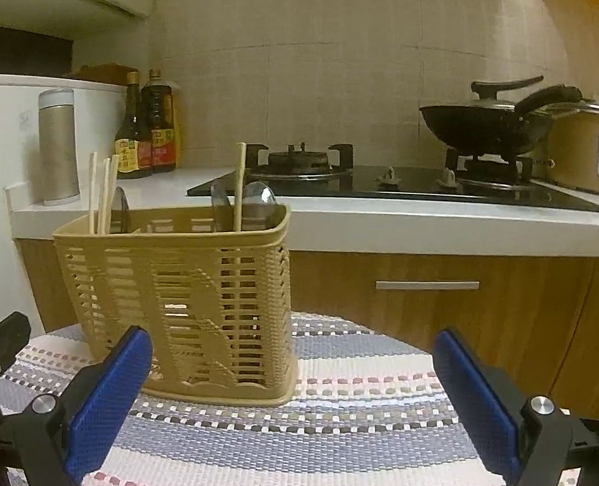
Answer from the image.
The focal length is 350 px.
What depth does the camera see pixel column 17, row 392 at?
The depth is 23.2 cm.
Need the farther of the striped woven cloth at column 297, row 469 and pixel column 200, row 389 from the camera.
Pixel column 200, row 389 is more distant.
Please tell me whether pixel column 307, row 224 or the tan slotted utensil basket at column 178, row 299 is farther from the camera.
It would be pixel column 307, row 224.
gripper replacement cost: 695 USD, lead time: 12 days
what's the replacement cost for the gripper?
695 USD
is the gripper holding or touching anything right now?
no, nothing between the fingers
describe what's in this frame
An open gripper with blue pads faces a tan plastic utensil basket on a striped cloth, with a kitchen counter, gas stove, wok and sauce bottles behind it.
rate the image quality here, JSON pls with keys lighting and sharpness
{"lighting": "dim, warm indoor", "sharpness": "slightly soft"}
